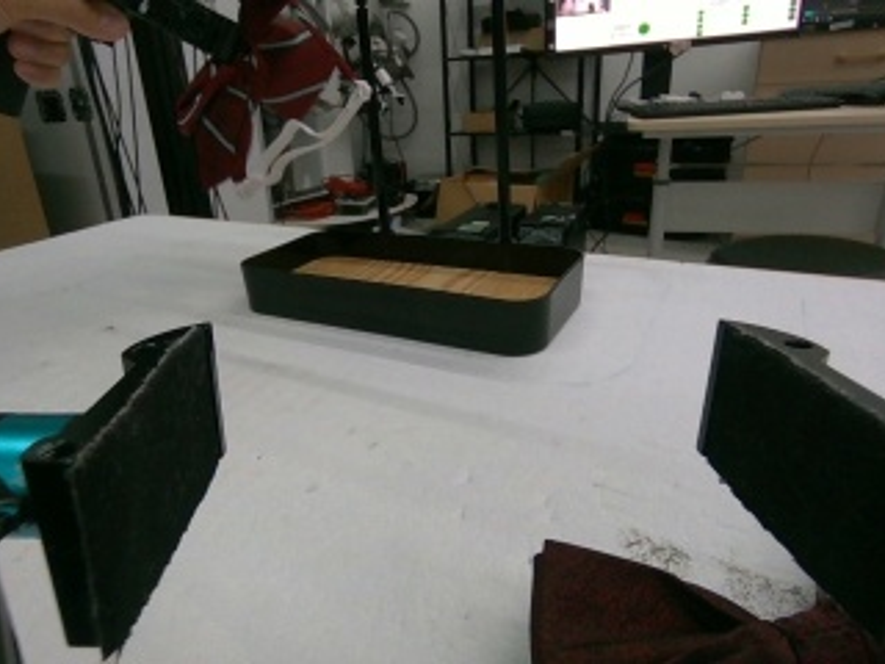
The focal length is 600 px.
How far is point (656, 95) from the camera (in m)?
1.677
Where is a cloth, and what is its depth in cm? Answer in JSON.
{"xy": [620, 615], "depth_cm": 13.8}
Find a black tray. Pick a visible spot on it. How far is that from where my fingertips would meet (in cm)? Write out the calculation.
Where the fingertips would meet: at (445, 366), depth ~ 11.2 cm
Black tray: at (485, 325), depth ~ 30.1 cm
Forward = object depth - fingertip depth = 30.1 - 11.2 = 18.9 cm
Right of the fingertips ~ 3.5 cm
Down from the fingertips ~ -0.9 cm
Distance = sqrt(forward**2 + right**2 + down**2) = sqrt(18.9**2 + 3.5**2 + (-0.9)**2) = 19.2 cm
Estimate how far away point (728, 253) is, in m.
1.133
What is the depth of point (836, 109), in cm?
129.4
